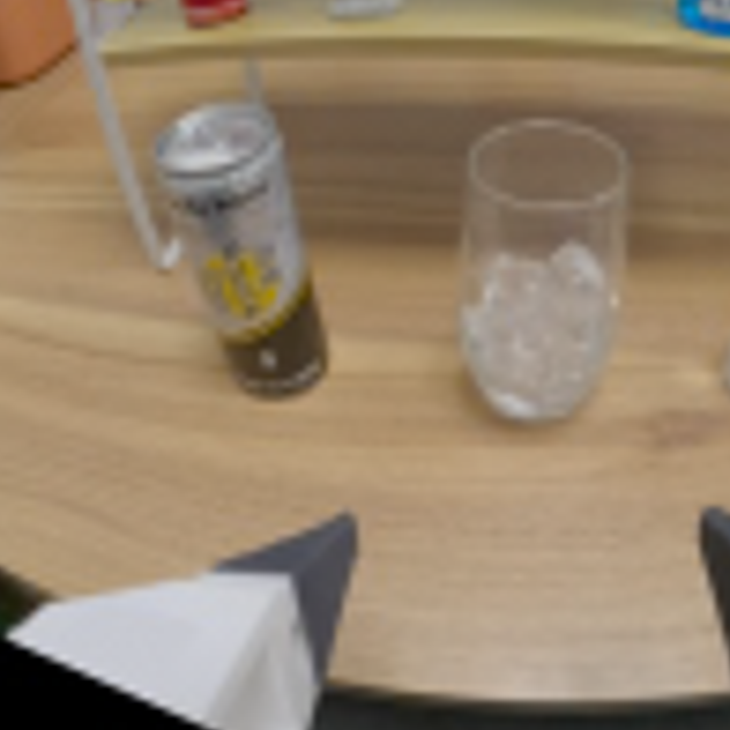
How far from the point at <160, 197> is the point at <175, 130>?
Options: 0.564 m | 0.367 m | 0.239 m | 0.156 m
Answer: 0.239 m
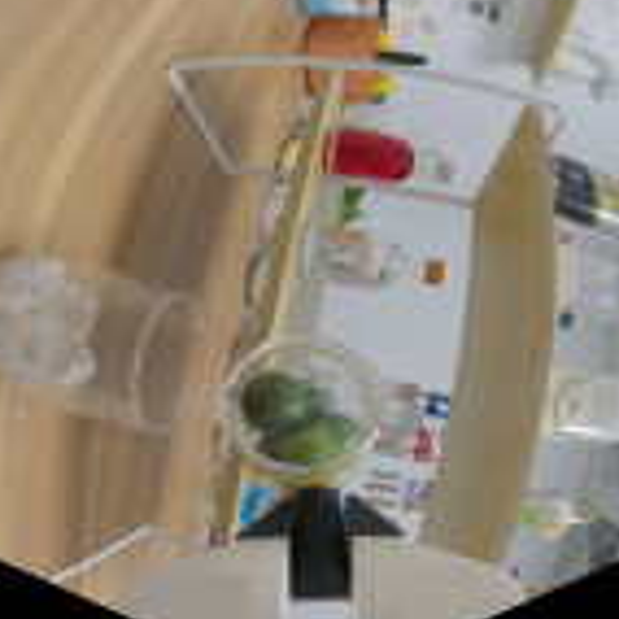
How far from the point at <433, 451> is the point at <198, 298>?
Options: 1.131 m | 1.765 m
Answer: 1.765 m
